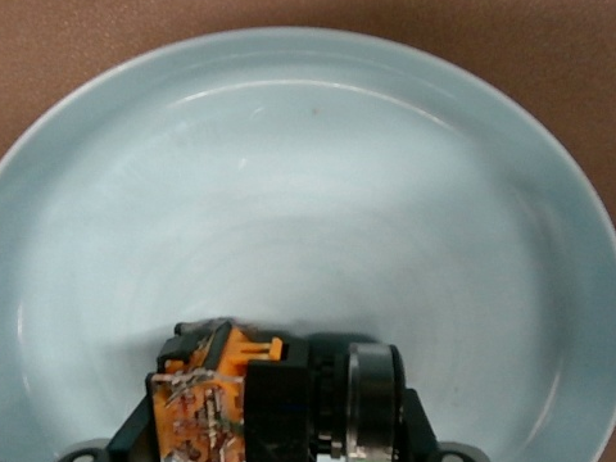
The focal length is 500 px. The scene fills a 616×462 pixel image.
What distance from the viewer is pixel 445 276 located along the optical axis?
5.68 inches

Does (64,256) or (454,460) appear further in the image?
(64,256)

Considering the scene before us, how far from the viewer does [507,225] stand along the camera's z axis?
0.446 ft

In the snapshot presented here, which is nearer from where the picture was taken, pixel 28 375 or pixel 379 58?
pixel 379 58

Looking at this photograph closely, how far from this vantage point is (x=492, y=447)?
0.523 ft

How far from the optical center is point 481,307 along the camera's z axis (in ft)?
0.48

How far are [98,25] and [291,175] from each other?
0.06 m

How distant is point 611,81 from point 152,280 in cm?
13.9

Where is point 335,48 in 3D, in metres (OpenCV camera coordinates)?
(0.006, -0.043, 0.116)

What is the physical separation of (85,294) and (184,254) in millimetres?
33

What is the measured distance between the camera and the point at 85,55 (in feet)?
0.43

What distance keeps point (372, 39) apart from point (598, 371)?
11.0 centimetres

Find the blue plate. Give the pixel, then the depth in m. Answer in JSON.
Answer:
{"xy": [282, 181], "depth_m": 0.136}

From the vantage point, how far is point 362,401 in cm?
12.7

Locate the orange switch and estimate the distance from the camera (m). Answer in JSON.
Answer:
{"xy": [263, 407], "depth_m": 0.125}

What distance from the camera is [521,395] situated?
15.3 centimetres

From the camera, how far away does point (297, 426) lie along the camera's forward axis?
125mm

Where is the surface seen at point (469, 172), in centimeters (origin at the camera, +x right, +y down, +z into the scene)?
(4.3, -1.5, 13.2)

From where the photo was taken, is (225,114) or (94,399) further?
(94,399)
